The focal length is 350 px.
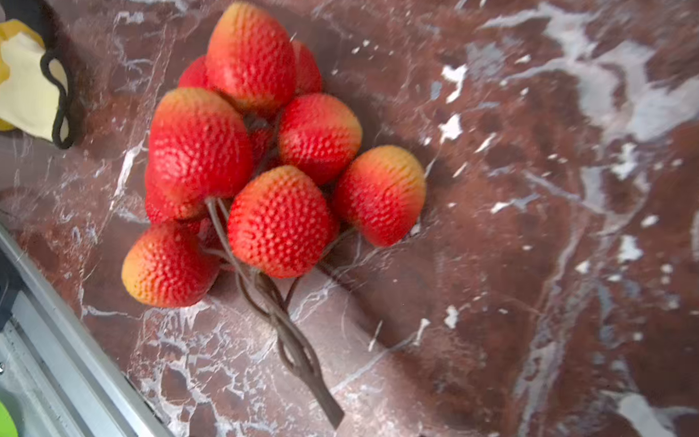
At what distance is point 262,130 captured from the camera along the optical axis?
14.8 centimetres

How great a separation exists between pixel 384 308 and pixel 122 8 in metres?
0.30

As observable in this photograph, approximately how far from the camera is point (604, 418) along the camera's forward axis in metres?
0.14

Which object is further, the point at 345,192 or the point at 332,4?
the point at 332,4

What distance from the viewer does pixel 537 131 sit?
0.17 meters

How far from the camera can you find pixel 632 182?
151mm

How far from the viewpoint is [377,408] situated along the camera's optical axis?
0.531ft

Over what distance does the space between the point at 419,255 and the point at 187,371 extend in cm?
15.4

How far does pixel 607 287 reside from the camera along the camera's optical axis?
146 millimetres

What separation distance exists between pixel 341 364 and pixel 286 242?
0.270ft

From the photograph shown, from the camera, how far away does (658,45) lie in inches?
6.19

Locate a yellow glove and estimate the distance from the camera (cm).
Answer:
[4,78], 27.0 cm

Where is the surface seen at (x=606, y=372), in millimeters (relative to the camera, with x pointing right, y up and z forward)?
(96, -55, 141)

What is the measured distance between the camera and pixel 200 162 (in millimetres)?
114

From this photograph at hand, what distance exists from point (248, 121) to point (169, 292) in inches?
2.97

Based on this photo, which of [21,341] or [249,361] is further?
[21,341]

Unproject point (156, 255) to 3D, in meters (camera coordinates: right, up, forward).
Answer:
(-0.080, -0.014, 0.135)

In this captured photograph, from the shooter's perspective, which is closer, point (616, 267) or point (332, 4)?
point (616, 267)
